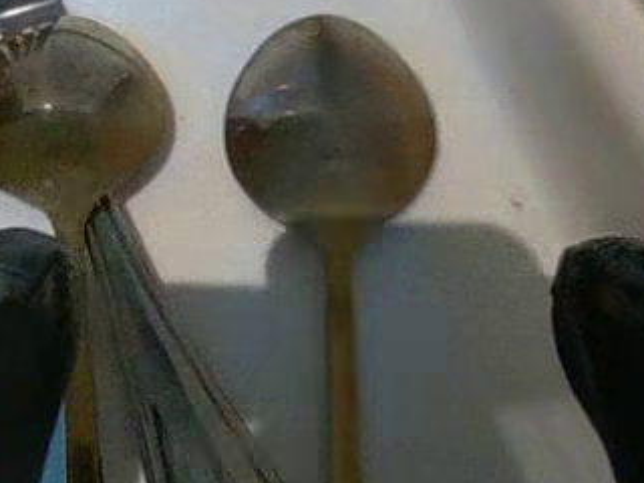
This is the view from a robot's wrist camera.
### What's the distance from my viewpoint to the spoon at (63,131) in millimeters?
Maybe 152 millimeters.

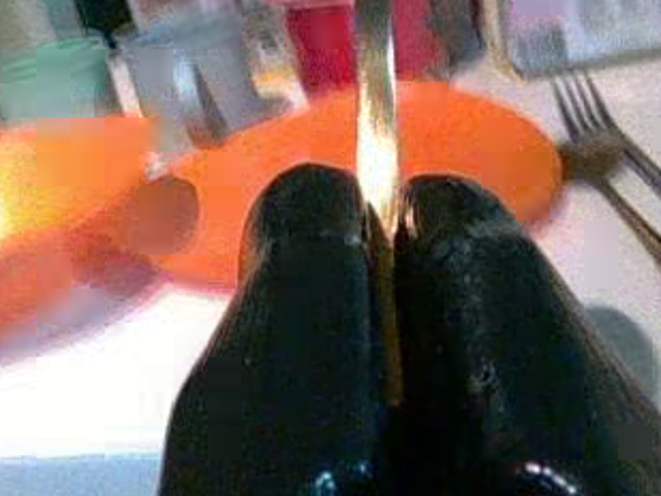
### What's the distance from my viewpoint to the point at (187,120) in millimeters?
Maybe 502 millimeters.

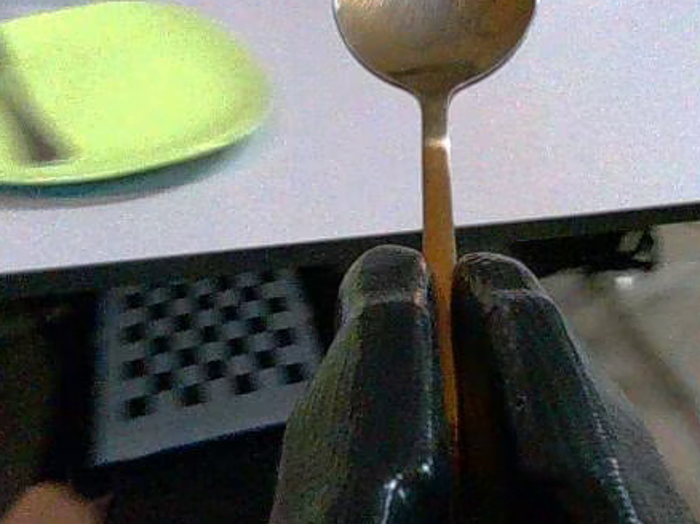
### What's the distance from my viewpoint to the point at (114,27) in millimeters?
Maybe 412 millimeters.

